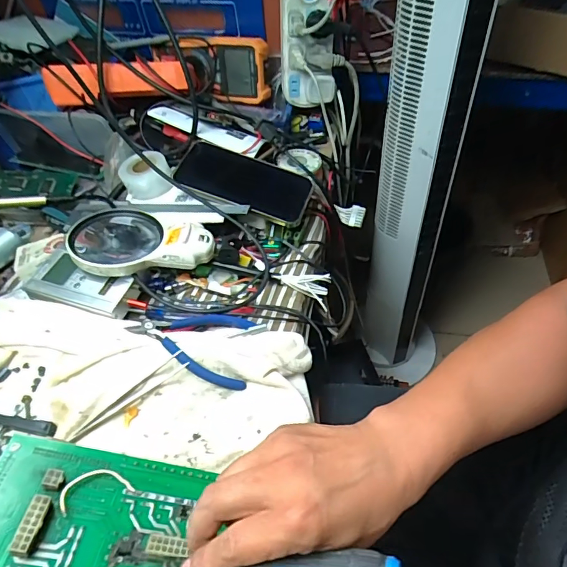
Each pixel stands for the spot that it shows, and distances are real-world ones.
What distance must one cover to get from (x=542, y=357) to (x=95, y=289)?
415 millimetres

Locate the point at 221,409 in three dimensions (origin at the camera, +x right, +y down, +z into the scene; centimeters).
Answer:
(-5.2, 11.0, 37.9)

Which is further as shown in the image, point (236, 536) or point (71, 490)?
point (71, 490)

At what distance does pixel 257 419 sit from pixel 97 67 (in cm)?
45.7

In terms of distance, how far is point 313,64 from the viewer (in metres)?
0.589

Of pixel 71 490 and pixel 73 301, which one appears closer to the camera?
pixel 71 490

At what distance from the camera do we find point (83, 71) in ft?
1.773

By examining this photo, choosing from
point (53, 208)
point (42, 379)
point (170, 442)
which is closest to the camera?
point (170, 442)

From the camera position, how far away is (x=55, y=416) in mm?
387

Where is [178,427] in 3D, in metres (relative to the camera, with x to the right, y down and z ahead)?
(-0.088, 0.123, 0.375)

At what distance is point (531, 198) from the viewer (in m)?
1.258

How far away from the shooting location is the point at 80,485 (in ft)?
0.993

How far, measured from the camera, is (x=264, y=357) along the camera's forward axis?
1.293ft

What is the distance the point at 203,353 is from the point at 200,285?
0.113 m

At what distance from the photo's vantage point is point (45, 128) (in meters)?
0.566

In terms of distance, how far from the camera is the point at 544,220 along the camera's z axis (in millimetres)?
1297

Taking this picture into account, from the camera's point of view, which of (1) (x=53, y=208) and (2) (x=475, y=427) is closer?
(2) (x=475, y=427)

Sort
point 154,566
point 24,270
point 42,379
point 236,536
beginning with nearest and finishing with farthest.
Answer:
1. point 236,536
2. point 154,566
3. point 42,379
4. point 24,270

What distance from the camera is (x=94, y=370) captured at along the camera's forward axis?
1.296 feet

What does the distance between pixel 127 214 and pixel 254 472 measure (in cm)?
34.6

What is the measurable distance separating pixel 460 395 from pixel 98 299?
35.1 centimetres

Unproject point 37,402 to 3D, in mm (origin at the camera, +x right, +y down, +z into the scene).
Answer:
(-221, 108, 412)

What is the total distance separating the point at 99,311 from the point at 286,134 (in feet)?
1.138
